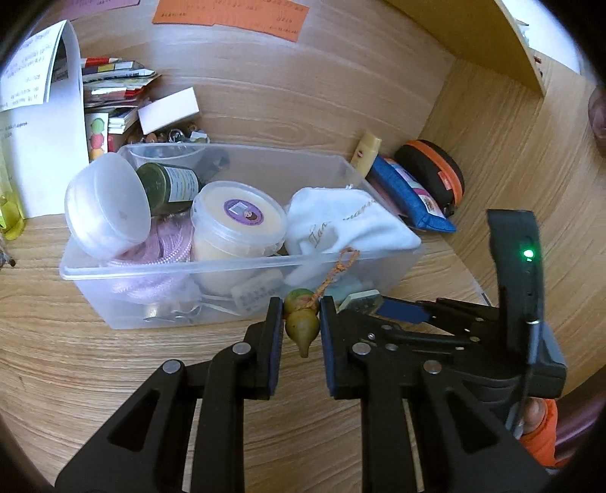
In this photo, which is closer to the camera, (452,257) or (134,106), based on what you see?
(134,106)

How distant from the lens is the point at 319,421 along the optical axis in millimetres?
128

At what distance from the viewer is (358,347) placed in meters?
0.077

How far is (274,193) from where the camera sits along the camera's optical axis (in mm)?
287

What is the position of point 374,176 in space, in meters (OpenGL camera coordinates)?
(0.130, 0.125, -0.395)

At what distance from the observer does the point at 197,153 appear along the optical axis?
0.681 feet

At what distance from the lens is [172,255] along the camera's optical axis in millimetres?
144

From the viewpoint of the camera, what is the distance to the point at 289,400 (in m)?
0.135

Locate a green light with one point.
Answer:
(528,253)

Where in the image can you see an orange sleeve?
[541, 435]

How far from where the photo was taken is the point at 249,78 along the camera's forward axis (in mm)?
261

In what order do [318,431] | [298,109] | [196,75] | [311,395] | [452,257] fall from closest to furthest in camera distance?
[318,431]
[311,395]
[196,75]
[298,109]
[452,257]

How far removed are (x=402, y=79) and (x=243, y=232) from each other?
41.0 centimetres

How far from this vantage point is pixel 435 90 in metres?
0.344

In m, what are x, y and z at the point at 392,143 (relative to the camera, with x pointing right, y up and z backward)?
(0.185, 0.210, -0.425)

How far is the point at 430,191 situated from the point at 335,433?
0.372 m

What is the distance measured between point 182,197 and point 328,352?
15.3cm

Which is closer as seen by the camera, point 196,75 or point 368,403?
point 368,403

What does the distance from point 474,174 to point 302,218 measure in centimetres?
35.9
